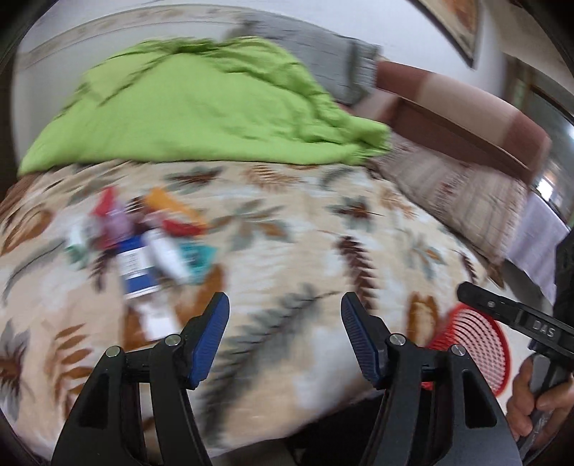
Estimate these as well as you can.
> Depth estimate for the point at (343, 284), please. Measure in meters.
0.304
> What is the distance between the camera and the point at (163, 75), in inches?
17.8
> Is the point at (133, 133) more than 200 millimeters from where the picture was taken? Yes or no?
yes
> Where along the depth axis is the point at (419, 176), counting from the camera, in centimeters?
62.9
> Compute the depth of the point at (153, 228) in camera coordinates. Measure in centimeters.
25.5
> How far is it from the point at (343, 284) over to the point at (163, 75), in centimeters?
73.9
